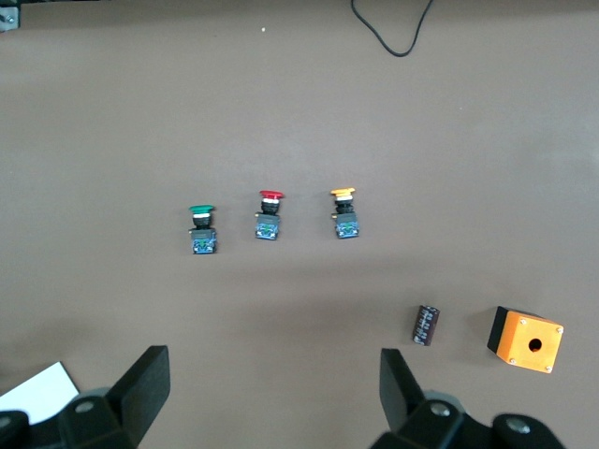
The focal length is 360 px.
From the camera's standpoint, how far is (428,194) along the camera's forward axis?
607 mm

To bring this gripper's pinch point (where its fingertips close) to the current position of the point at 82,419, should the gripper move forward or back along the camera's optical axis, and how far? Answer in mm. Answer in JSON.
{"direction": "back", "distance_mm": 63}

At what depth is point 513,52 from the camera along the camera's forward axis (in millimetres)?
591

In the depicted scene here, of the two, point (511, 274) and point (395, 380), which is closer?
point (395, 380)

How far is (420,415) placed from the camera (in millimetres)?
103

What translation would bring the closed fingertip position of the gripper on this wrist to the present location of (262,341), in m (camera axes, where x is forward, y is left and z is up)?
(0.461, 0.057, -0.141)

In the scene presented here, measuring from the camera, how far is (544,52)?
59.0 centimetres

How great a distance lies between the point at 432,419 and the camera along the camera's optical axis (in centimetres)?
10.1

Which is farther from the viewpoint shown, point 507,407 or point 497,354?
point 507,407

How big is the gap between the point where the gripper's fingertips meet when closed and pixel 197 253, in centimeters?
45.2

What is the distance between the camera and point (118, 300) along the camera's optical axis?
2.042ft

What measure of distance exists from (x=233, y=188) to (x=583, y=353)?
2.187 feet

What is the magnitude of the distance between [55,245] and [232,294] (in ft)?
1.036

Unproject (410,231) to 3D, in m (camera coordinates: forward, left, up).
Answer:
(0.611, -0.183, -0.009)

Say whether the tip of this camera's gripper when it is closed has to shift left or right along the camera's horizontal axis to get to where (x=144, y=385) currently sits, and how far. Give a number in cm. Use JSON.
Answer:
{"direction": "left", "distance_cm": 4.5}

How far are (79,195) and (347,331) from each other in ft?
1.686

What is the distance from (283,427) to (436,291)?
359mm

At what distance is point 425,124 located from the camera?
0.599 meters

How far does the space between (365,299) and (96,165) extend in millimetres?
510

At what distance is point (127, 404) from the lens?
0.378ft

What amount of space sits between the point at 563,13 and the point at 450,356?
59.9 cm

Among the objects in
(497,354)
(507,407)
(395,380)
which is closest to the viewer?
(395,380)

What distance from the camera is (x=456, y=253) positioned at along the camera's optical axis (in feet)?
2.009

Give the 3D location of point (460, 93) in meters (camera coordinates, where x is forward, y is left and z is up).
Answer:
(0.596, -0.262, 0.220)

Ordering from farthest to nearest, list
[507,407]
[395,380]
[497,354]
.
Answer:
[507,407] → [497,354] → [395,380]

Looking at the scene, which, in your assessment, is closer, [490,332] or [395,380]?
[395,380]

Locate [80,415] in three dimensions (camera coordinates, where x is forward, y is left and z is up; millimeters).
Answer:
(102, 63, -54)
